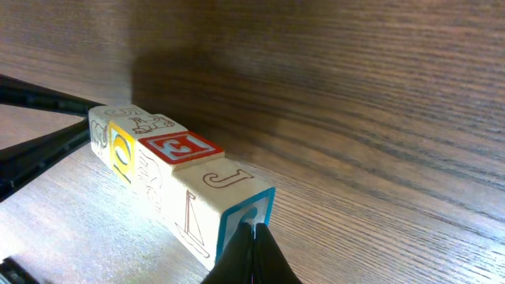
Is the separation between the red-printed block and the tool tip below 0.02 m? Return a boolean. false
